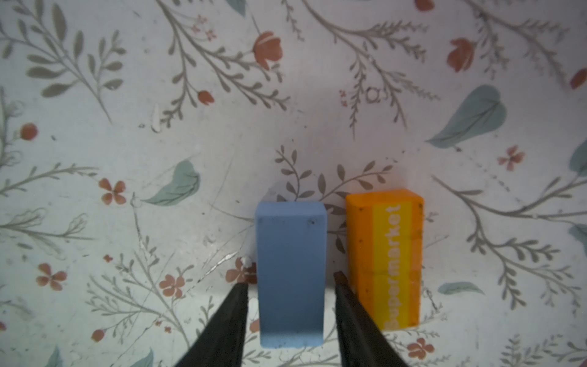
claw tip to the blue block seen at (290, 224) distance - 0.036 m.
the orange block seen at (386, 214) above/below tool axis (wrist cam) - Up by 0.040 m.
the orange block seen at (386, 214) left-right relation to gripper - Right.
